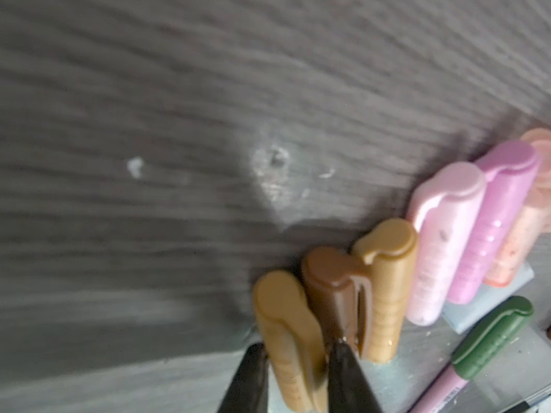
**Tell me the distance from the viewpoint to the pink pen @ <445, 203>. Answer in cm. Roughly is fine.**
9 cm.

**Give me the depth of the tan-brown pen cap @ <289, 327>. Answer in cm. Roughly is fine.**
8 cm.

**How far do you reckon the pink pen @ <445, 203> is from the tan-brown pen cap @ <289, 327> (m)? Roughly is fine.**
0.05 m.

